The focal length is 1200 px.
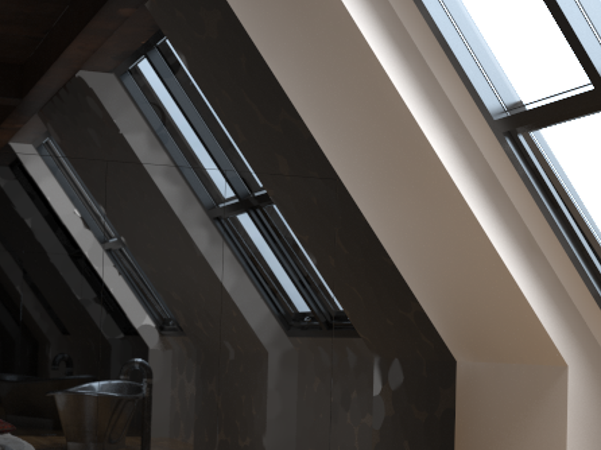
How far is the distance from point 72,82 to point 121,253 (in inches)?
36.7

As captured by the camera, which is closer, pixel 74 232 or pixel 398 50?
pixel 398 50

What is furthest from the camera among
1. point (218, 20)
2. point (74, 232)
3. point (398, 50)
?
point (218, 20)

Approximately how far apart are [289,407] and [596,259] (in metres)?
1.88

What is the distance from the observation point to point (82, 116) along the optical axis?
6242mm

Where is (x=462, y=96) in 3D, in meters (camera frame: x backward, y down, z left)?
(-5.71, -0.60, -0.76)

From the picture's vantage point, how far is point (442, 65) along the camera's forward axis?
18.7 ft

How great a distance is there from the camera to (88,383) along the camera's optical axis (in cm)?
613

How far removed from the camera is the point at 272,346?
6534 mm

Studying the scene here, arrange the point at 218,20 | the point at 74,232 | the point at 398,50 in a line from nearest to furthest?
the point at 398,50
the point at 74,232
the point at 218,20

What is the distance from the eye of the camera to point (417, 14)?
221 inches

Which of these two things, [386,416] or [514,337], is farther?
[386,416]

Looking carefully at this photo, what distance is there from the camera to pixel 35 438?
19.7 ft

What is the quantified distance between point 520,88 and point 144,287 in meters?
2.21

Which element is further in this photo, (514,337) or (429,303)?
(429,303)

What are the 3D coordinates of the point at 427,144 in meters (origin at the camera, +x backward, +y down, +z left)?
(-5.79, -0.38, -0.61)

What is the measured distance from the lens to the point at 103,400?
6152 millimetres

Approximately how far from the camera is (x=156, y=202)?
6.35 metres

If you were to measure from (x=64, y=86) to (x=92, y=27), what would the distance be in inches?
14.0

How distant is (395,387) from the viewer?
6.80 m

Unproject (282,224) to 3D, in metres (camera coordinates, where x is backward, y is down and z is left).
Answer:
(-6.62, 0.00, 0.10)

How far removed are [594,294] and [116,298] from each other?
241cm

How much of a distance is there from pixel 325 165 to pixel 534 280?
1439 mm
